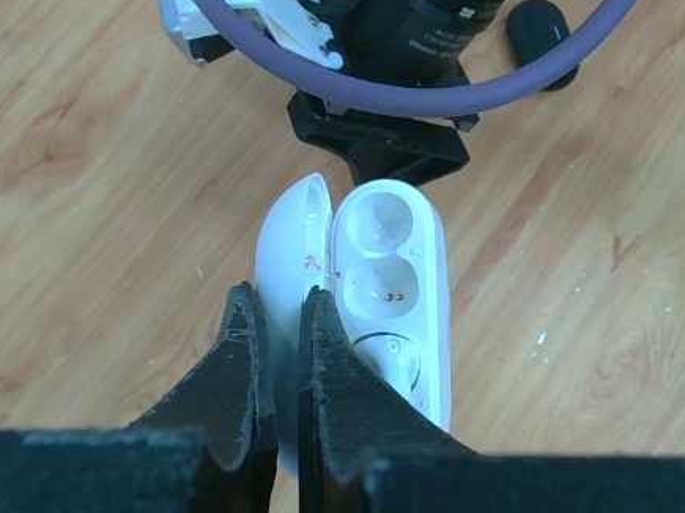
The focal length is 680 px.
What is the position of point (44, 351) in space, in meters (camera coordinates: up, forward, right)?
(-0.062, 0.435, -0.195)

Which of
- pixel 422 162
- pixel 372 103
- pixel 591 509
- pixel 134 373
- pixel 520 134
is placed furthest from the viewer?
pixel 520 134

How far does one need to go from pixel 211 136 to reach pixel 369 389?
0.399 metres

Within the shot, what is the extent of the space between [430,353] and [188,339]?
32.0 cm

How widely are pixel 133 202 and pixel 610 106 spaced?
12.94 inches

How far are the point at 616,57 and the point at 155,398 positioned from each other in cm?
38.3

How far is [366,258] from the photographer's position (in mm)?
146

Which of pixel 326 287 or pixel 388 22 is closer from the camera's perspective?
pixel 326 287

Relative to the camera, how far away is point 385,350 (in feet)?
0.450

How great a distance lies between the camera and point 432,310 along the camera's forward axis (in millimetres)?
143

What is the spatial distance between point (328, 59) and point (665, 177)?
26.8 cm

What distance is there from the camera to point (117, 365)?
17.00 inches

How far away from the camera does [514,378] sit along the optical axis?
1.396 feet

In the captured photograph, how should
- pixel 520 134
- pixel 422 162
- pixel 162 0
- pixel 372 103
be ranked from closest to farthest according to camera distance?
1. pixel 372 103
2. pixel 162 0
3. pixel 422 162
4. pixel 520 134

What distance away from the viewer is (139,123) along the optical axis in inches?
18.47

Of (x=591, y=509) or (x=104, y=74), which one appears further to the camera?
(x=104, y=74)

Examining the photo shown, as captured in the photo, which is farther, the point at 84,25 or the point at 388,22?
the point at 84,25

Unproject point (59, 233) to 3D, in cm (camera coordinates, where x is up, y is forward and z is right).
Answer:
(1.6, 45.2, -19.4)

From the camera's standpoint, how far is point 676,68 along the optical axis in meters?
0.469

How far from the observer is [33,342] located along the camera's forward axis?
0.436 metres

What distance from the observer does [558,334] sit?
0.431 meters

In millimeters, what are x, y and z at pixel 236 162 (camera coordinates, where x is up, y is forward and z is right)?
(64, 461, -73)

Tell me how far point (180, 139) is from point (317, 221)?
350mm
